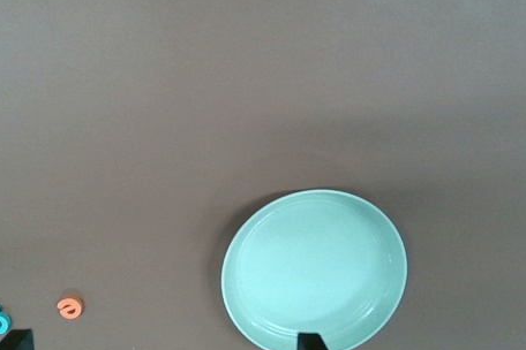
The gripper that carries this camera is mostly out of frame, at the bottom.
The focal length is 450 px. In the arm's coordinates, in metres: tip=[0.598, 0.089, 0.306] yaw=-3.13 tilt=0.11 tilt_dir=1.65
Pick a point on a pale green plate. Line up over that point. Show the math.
Pale green plate: at (315, 264)
Spot straight below the gripper: (183, 171)
Offset right in the picture ≈ 0.143 m
Offset up in the picture ≈ -0.107 m
Picture right, in the arm's axes = (cos(yaw), sin(yaw)) = (cos(-3.13), sin(-3.13)) = (-1.000, -0.012)
Picture up, in the arm's axes = (-sin(yaw), cos(yaw)) = (0.012, -1.000)
Move = offset right * picture right + offset up * picture up = 0.143 * (-1.000, -0.012) + (-0.107) * (0.012, -1.000) = (-0.144, 0.105) m
New position = tip + move = (0.598, 0.089) + (-0.144, 0.105) = (0.454, 0.194) m
Distance to move = sqrt((-0.144)^2 + 0.105^2) = 0.178 m
Lined up before the move (within 0.02 m)? 0.178 >= 0.02, so no
